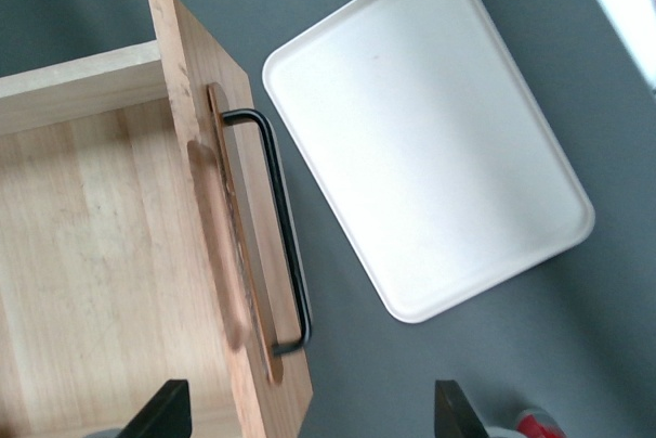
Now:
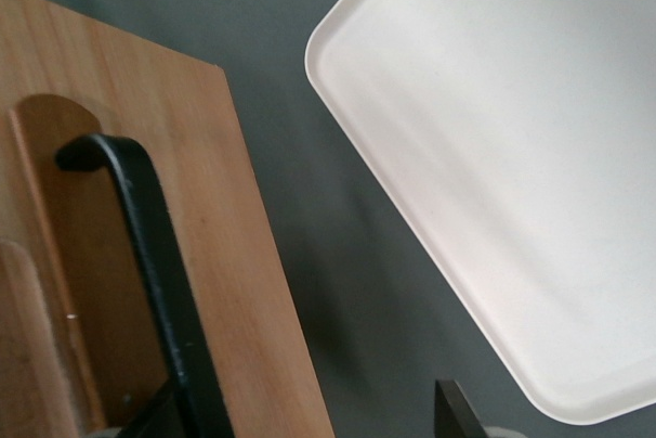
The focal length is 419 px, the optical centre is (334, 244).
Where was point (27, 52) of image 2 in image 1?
[205, 57]
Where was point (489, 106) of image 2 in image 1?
[382, 129]
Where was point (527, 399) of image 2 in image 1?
[387, 310]
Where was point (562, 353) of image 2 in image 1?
[408, 281]
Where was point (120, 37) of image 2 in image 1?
[221, 51]
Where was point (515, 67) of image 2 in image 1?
[399, 109]
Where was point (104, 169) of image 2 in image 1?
[232, 124]
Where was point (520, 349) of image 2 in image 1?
[384, 279]
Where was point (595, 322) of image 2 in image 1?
[427, 263]
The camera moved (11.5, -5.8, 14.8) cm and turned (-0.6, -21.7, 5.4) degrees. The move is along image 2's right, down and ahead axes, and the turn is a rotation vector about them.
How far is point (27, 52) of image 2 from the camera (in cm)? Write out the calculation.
In image 1: (205, 57)
Lens distortion: small
Without the rotation = (205, 57) rotated by (0.6, 21.7, -5.4) degrees = (351, 66)
Parallax in x = 351 - 27 = 324 px
Pixels from centre = 351 - 334 = 17 px
Depth = (focal length * move right - pixels from centre * move ahead) / parallax = (419 * 11.5 - 17 * 14.8) / 324 = (4818.5 - 251.6) / 324 = 4566.9 / 324 = 14.1 cm
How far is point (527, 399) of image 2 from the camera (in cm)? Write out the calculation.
In image 1: (387, 310)
Lens distortion: small
Without the rotation = (387, 310) rotated by (0.6, 21.7, -5.4) degrees = (572, 300)
Parallax in y = 300 - 399 = -99 px
Pixels from centre = 300 - 244 = 56 px
Depth = (focal length * move down - pixels from centre * move ahead) / parallax = (419 * (-5.8) - 56 * 14.8) / (-99) = (-2430.2 - 828.8) / (-99) = -3259 / (-99) = 32.9 cm
